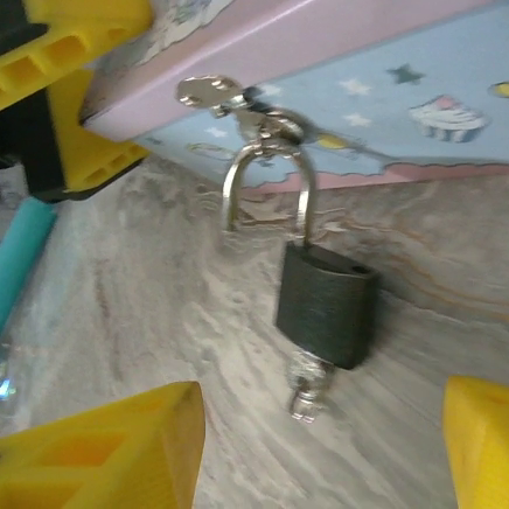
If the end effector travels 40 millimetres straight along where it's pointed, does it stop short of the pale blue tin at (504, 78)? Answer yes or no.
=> No
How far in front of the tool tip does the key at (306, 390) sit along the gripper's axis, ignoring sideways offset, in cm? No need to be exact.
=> 4 centimetres
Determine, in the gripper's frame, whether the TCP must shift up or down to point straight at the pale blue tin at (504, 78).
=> Up
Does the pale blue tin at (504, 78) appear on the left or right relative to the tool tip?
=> Right
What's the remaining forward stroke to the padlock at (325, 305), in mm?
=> 34 millimetres
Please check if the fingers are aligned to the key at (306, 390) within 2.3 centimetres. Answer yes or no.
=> No
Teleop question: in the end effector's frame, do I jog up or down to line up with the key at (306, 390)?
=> Down
